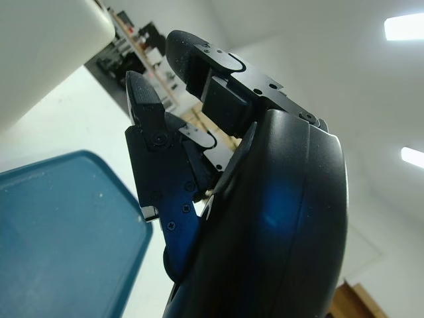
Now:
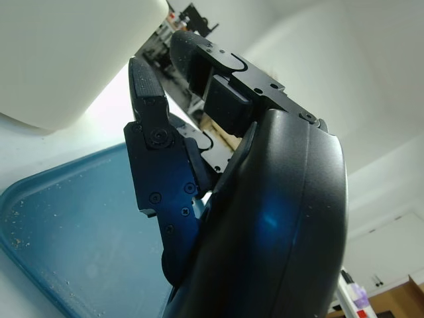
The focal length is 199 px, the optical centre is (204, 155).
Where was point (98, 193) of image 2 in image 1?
[33, 206]
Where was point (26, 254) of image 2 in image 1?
out of view
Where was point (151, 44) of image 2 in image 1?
[106, 54]
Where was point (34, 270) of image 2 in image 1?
out of view
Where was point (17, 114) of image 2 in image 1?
out of view
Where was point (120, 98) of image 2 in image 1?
[66, 106]
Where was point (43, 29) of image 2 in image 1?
out of view
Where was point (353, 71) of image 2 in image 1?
[292, 98]
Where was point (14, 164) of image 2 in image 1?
out of view
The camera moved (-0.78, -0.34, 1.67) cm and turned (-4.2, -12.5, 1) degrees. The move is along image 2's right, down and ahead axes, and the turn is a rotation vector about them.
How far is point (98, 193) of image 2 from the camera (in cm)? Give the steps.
Match in image 1: (33, 206)
Lens distortion: small
Corrected for the turn = (33, 206) rotated by (4.2, 12.5, -1) degrees = (100, 187)
Parallax in y = 187 − 193 = -6 px, too small to triangulate
Depth by eye ≈ 19.9 cm
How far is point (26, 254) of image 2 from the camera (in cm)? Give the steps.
Match in image 1: out of view, so can't triangulate
Depth by eye ≈ 12.7 cm
